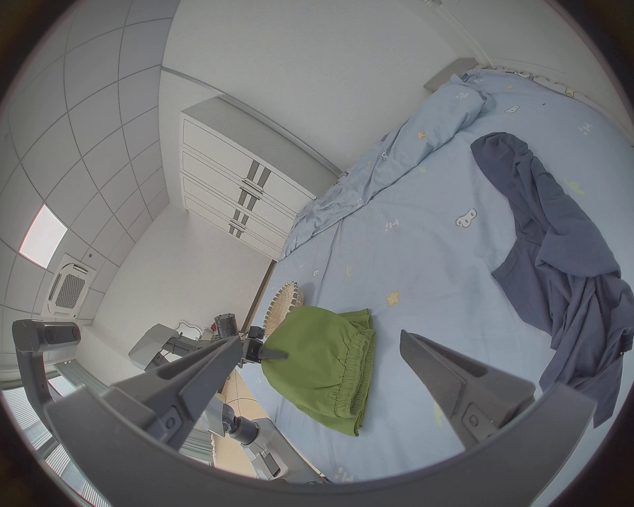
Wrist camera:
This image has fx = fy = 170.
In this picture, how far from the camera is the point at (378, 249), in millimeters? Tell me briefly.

The distance from the camera to the point at (378, 249) is 495 millimeters.

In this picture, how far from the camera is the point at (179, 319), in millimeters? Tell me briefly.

The distance from the camera to the point at (179, 319) is 2682 millimeters.

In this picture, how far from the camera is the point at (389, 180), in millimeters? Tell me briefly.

The distance from the camera to the point at (389, 180) is 604 millimeters.

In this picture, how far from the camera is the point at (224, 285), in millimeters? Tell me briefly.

The distance from the camera to the point at (224, 285) is 3221 millimeters.

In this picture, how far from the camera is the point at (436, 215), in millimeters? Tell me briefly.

The distance from the camera to the point at (436, 215) is 361 millimeters.

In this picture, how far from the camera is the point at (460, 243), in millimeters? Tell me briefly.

The distance from the camera to the point at (460, 243) is 276 millimeters.

